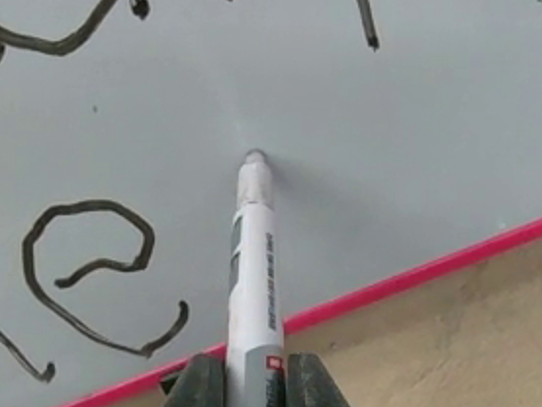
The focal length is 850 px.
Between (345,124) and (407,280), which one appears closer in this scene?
(345,124)

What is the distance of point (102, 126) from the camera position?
196 millimetres

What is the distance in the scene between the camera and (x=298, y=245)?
0.717ft

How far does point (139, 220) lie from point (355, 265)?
0.06 m

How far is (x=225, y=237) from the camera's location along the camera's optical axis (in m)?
0.21

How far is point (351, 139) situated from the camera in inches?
8.14

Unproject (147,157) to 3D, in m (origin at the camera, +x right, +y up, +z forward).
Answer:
(-0.029, 0.010, 0.201)

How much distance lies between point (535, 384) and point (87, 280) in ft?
0.43

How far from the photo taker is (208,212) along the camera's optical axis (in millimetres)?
211

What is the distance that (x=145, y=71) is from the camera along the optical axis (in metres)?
0.19

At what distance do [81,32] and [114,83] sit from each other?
0.01 m

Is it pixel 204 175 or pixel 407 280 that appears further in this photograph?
pixel 407 280

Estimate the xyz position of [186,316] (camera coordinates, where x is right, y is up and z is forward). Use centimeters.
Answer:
(-2.3, -3.0, 22.6)

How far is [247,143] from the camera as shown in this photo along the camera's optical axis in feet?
0.67

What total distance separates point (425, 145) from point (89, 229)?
0.09m

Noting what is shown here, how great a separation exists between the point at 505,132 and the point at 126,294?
0.343ft

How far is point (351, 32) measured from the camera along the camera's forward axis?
0.19m

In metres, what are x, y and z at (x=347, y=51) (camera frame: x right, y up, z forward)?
(0.017, 0.034, 0.196)

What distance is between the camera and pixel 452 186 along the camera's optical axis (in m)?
0.22

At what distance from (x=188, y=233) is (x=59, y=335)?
4.8 cm
